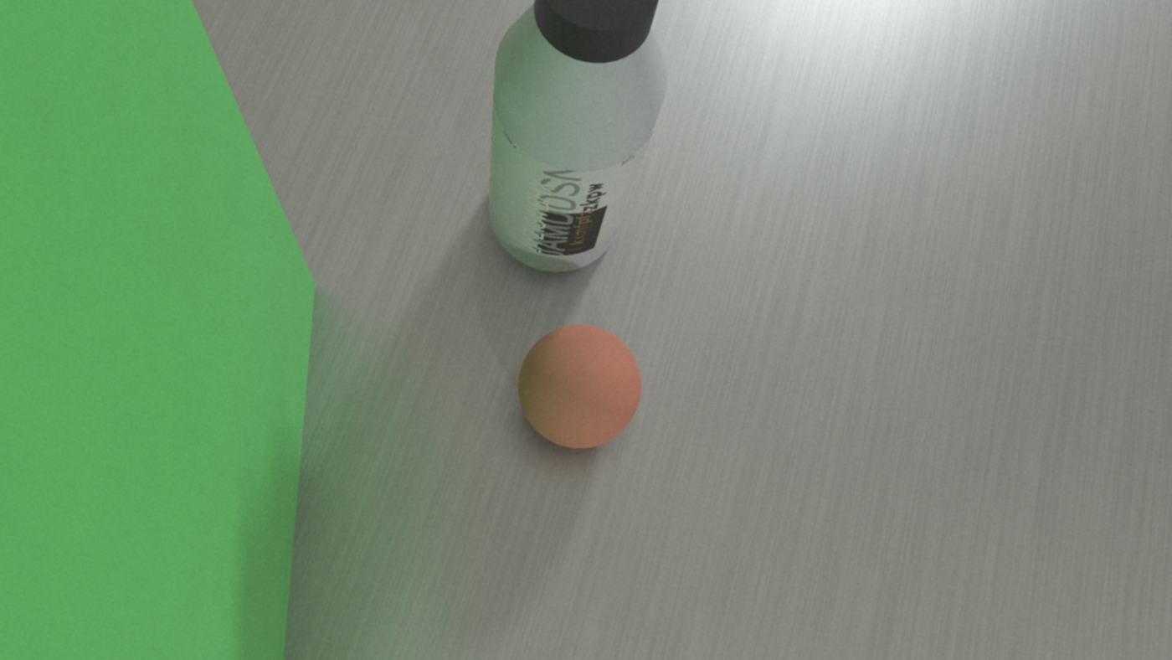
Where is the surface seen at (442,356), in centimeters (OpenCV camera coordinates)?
(-4.9, 0.9, 32.0)

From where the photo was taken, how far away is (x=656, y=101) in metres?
0.254

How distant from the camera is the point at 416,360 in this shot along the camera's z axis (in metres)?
0.318

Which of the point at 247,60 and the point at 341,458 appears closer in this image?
the point at 341,458

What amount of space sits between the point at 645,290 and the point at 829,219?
0.257 ft

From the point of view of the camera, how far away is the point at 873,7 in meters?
0.388

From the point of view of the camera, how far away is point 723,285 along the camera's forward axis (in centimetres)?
34.0

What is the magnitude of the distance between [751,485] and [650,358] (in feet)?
0.183

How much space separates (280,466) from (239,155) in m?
0.098

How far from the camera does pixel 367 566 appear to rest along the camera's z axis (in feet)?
0.968

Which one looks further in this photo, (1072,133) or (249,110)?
(1072,133)

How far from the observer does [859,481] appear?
1.059 feet

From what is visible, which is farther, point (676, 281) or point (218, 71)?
point (676, 281)

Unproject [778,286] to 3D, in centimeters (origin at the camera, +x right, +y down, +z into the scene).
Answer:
(7.1, -1.6, 34.3)

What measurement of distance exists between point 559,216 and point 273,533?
0.414 feet

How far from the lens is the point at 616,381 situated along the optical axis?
0.285 meters

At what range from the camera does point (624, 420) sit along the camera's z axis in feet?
0.956
